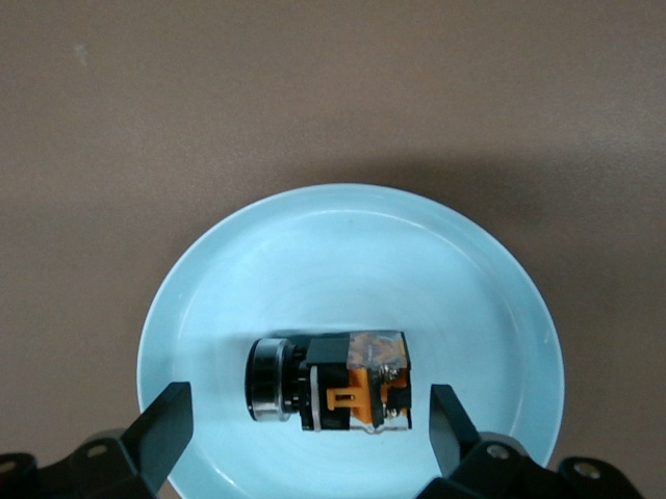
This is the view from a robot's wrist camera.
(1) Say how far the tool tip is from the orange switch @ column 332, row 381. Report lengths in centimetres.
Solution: about 1.7 centimetres
